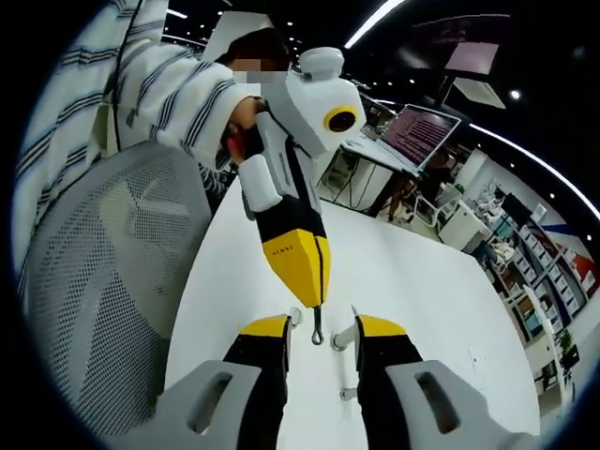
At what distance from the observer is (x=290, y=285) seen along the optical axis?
111 mm

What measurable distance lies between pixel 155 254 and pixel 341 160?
2.524 meters

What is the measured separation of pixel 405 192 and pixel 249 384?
2.450 meters

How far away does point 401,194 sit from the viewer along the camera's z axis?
2.196 meters

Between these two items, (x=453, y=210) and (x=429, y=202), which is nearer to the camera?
(x=429, y=202)

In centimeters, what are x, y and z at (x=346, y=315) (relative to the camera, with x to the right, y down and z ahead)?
(5.3, 13.4, 28.5)

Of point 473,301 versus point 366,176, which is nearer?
point 473,301

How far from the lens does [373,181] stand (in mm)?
2005

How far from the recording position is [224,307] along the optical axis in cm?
22.2

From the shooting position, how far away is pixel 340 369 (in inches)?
8.30

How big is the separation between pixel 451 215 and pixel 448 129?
3.239 metres

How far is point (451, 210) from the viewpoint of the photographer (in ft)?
9.540

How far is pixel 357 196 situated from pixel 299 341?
207.0 centimetres

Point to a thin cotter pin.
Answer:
[318,328]

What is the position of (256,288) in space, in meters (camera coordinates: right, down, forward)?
(-0.079, 0.083, 0.264)

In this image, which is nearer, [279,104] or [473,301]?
[279,104]

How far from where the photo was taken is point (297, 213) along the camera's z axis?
115mm

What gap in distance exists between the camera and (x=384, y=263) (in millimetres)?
432
